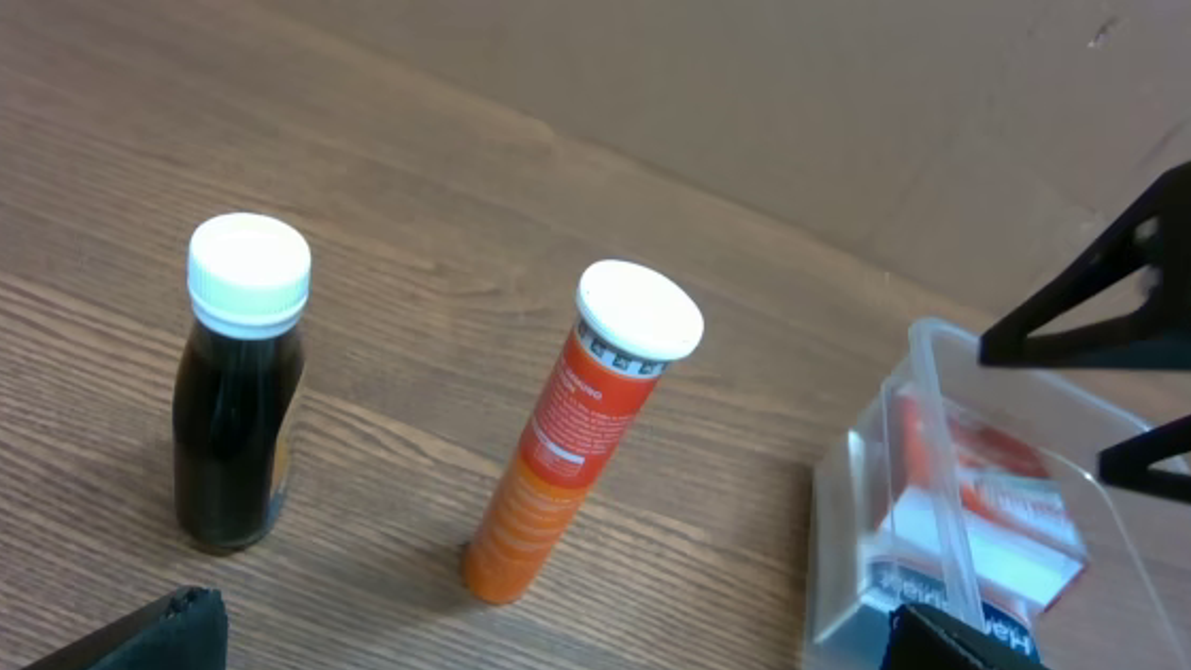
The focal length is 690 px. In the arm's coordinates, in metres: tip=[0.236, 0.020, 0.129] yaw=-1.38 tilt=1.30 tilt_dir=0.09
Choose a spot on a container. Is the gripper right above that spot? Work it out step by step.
Container: at (1111, 609)
Spot straight below the gripper: below the picture
Gap right in the picture ≈ 0.377 m
Gap up in the picture ≈ 0.146 m
Picture right, in the arm's axes = (cos(yaw), sin(yaw)) = (cos(-1.38), sin(-1.38)) = (0.190, -0.982)
Picture up, in the arm's axes = (-sin(yaw), cos(yaw)) = (0.982, 0.190)
Move = gap right × picture right + gap up × picture up = 0.377 × (0.190, -0.982) + 0.146 × (0.982, 0.190) = (0.215, -0.342) m
Target = tip + move = (0.236, 0.020) + (0.215, -0.342) = (0.451, -0.322) m
Length of the move = √(0.215² + (-0.342)²) = 0.404 m
Lined up (within 0.02 m)? 0.404 ≥ 0.02, so no
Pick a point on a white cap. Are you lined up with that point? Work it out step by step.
White cap: at (245, 252)
Spot straight below the gripper: below the picture
Gap right in the picture ≈ -0.071 m
Gap up in the picture ≈ 0.103 m
Picture right, in the arm's axes = (cos(yaw), sin(yaw)) = (cos(-1.38), sin(-1.38)) = (0.190, -0.982)
Picture up, in the arm's axes = (-sin(yaw), cos(yaw)) = (0.982, 0.190)
Move = gap right × picture right + gap up × picture up = -0.071 × (0.190, -0.982) + 0.103 × (0.982, 0.190) = (0.088, 0.089) m
Target = tip + move = (0.236, 0.020) + (0.088, 0.089) = (0.324, 0.109) m
Length of the move = √(0.088² + 0.089²) = 0.125 m
Lined up (within 0.02 m)? 0.125 ≥ 0.02, so no
